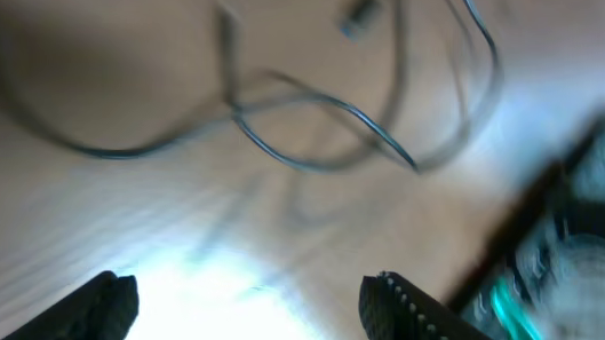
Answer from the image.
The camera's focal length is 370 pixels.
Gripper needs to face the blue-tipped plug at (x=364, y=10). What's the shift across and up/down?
right by 9.6 centimetres, then up by 4.9 centimetres
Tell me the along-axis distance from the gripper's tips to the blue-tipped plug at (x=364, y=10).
26.8 centimetres
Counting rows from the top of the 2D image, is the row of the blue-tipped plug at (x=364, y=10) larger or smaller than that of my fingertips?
smaller
